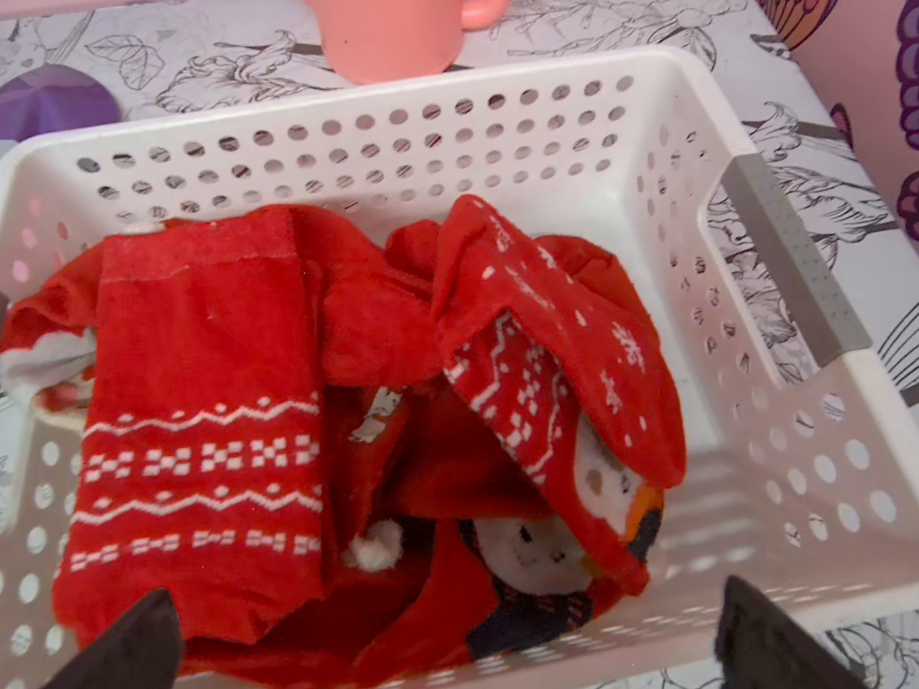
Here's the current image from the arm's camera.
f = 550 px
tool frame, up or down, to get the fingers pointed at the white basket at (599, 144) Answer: up
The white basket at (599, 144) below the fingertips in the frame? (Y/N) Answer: N
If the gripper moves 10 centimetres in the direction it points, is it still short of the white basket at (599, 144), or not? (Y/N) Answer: Y
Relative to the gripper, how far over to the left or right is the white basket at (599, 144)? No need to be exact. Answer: 8 centimetres right
